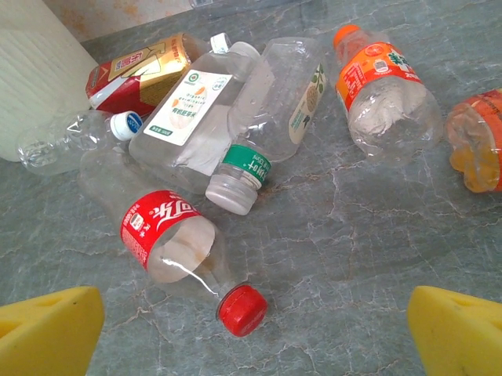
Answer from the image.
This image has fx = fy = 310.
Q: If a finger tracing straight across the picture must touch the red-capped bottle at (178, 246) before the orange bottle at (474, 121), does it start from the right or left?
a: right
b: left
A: b
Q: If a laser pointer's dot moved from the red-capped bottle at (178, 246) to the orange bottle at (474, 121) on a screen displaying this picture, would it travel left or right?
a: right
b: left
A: a
